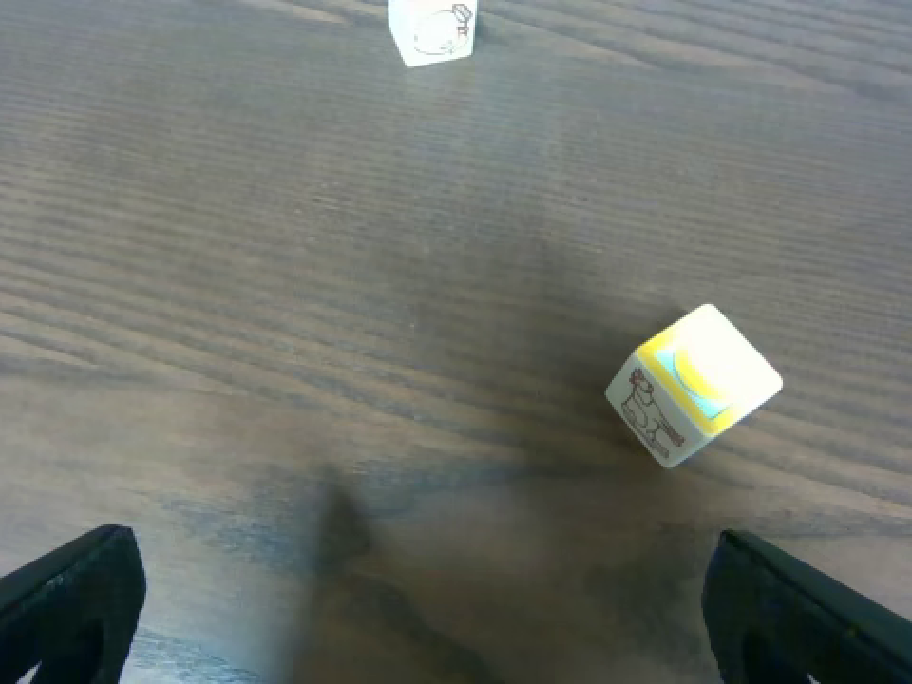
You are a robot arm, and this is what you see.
How far is the white block at (x=694, y=380) in front of your fingers, counting only the gripper's forward direction?
(1) 4.8 cm (2) 7.1 cm (3) 10.7 cm
2
Side offset from my fingertips to the white block at (x=694, y=380)?
(1) left by 7.4 cm (2) right by 7.4 cm
2
